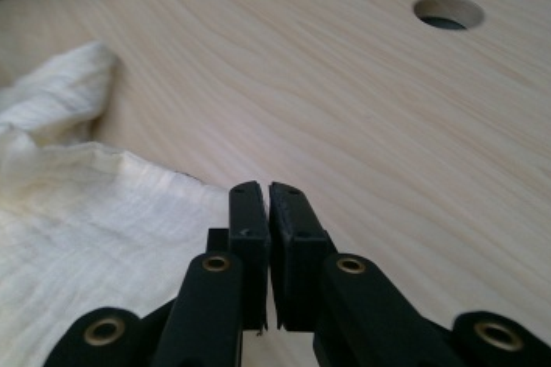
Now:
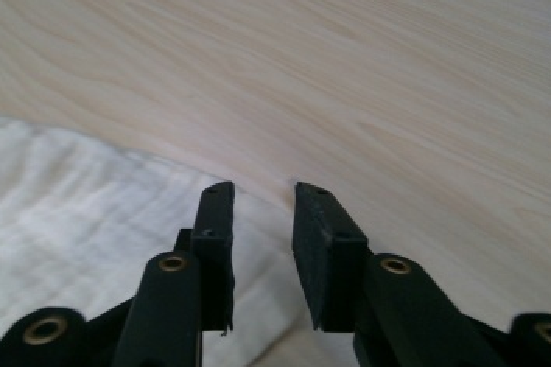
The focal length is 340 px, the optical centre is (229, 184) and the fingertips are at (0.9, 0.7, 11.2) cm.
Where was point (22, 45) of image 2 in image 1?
[204, 48]
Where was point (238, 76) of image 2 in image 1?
[412, 106]
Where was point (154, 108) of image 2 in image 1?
[335, 122]
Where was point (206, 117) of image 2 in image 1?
[385, 138]
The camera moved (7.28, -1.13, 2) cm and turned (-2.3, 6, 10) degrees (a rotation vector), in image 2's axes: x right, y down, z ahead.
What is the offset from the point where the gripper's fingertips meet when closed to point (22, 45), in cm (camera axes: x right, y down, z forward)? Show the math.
Same point in image 1: (204, 48)
Lens distortion: small
Without the rotation = (204, 48) rotated by (2.3, -6, -10) degrees = (142, 39)
Parallax in x = 142 - 22 = 120 px
Pixels from centre = 142 - 229 = -87 px
Depth = (focal length * move right - pixels from centre * move ahead) / parallax = (340 * 7.28 - (-87) * 2) / 120 = (2475.2 - (-174)) / 120 = 2649.2 / 120 = 22.1 cm
Right of the camera ≈ -13.6 cm
Down from the camera ≈ -9.2 cm
Offset = (right, down, depth) - fingertips = (-13.6, -9.2, 22.1) - (0.9, 0.7, 11.2) = (-14.5, -9.9, 10.9) cm
Between the fingers? no
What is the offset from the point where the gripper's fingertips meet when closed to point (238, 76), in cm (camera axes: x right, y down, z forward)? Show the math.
Same point in image 1: (412, 106)
Lens distortion: small
Without the rotation = (412, 106) rotated by (2.3, -6, -10) degrees = (354, 69)
Parallax in x = 354 - 238 = 116 px
Pixels from centre = 354 - 229 = 125 px
Depth = (focal length * move right - pixels from centre * move ahead) / parallax = (340 * 7.28 - 125 * 2) / 116 = (2475.2 - 250) / 116 = 2225.2 / 116 = 19.2 cm
Right of the camera = (x - centre x) * depth / focal length = (238 - 229) * 19.2 / 340 = 0.5 cm
Down from the camera = (y - centre y) * depth / focal length = (76 - 184) * 19.2 / 340 = -6.1 cm
Offset = (right, down, depth) - fingertips = (0.5, -6.1, 19.2) - (0.9, 0.7, 11.2) = (-0.4, -6.8, 8.0) cm
Between the fingers? no
